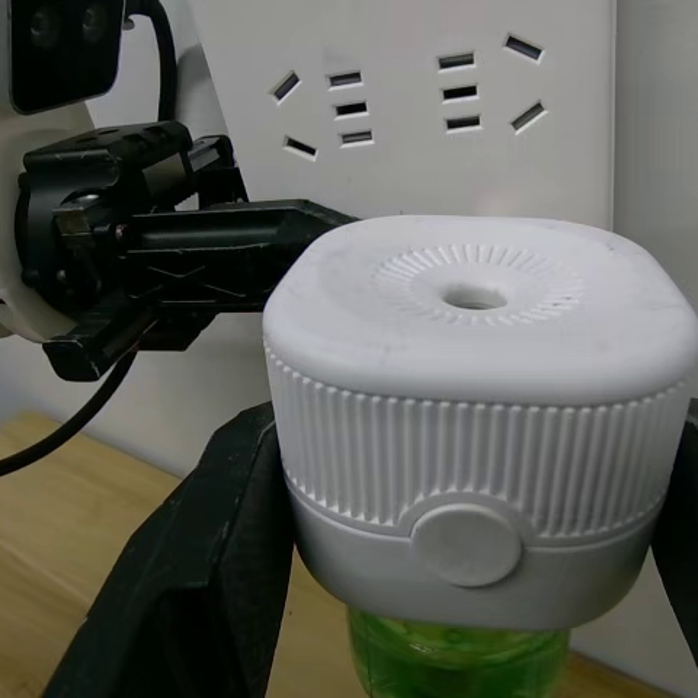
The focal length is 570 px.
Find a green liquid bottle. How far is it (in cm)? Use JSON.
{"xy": [451, 646], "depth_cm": 8.2}
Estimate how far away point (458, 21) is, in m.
0.110
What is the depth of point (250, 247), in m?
0.121
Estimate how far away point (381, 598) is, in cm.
7.4
